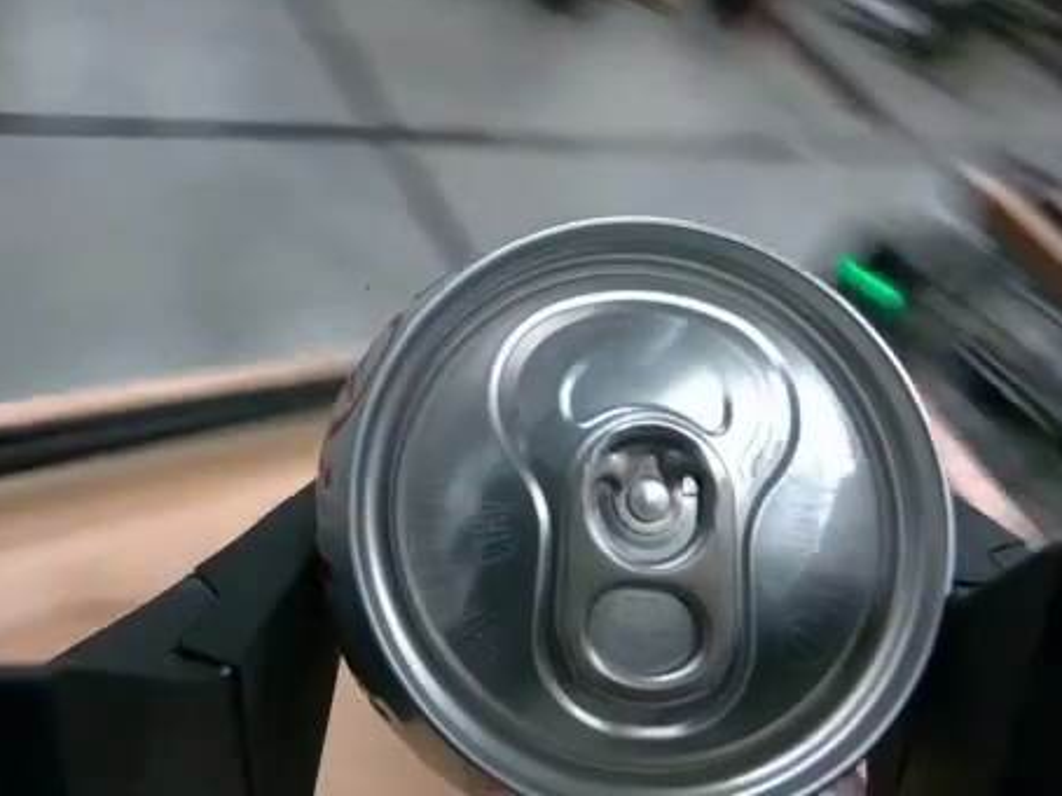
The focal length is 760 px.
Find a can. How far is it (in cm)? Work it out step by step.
Position in the image: (639, 523)
Endpoints: (319, 506), (948, 506)
Span in pixels = 948 - 319 = 629 px
Real span: about 6.5 cm
Distance from the camera = focal length * real span / span in pixels = 760 * 6.5 / 629 = 7.9 cm
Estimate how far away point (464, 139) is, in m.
2.46
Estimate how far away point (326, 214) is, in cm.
196.7
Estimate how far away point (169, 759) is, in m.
0.05
